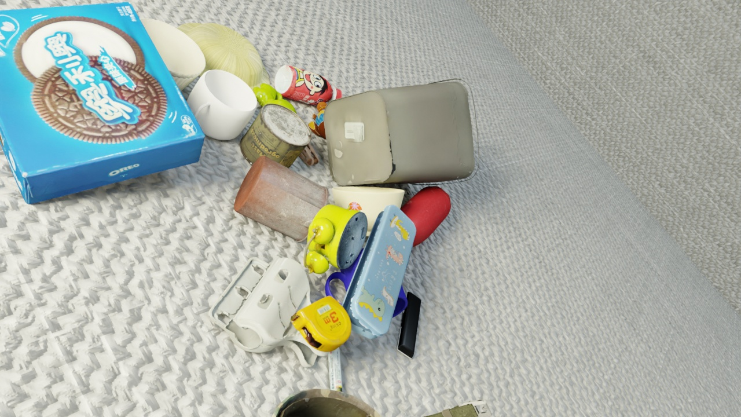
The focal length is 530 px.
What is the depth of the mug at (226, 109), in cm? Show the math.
Edges: (240, 78), (204, 133)
True size ≈ 10.0 cm
Size in the image = √((240 - 204)² + (133 - 78)²) = 66 px
Distance = focal length · true size / size in the image = 530 · 10.0 / 66 = 80.3 cm
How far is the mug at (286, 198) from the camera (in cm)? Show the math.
Edges: (243, 180), (314, 216)
True size ≈ 11.5 cm
Size in the image = √((314 - 243)² + (216 - 180)²) = 80 px
Distance = focal length · true size / size in the image = 530 · 11.5 / 80 = 76.2 cm
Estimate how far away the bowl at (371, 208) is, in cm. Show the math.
Edges: (332, 194), (404, 194)
True size ≈ 11.9 cm
Size in the image = 404 - 332 = 72 px
Distance = focal length · true size / size in the image = 530 · 11.9 / 72 = 87.6 cm
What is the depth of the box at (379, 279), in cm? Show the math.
Edges: (399, 208), (360, 334)
True size ≈ 17.7 cm
Size in the image = √((399 - 360)² + (334 - 208)²) = 132 px
Distance = focal length · true size / size in the image = 530 · 17.7 / 132 = 71.1 cm
